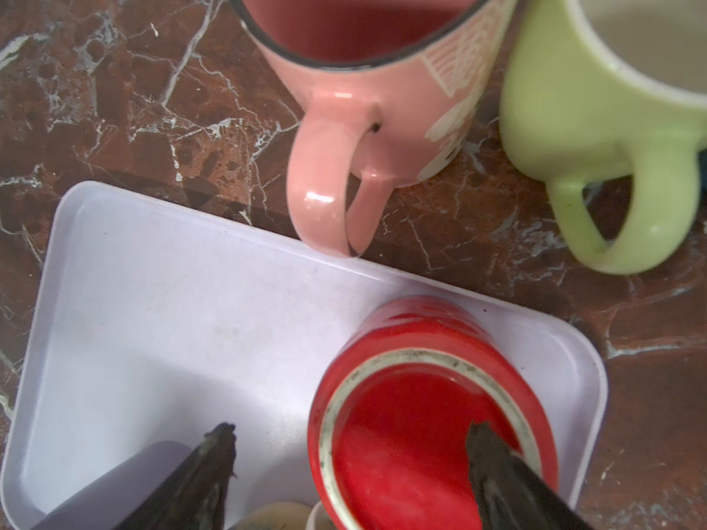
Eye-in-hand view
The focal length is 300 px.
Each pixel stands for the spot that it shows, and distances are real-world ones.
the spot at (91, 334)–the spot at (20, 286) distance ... 0.09 metres
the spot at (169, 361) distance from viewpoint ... 0.22 metres
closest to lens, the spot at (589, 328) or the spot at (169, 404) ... the spot at (589, 328)
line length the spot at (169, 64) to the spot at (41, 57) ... 0.14 metres
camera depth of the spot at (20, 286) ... 0.26 metres
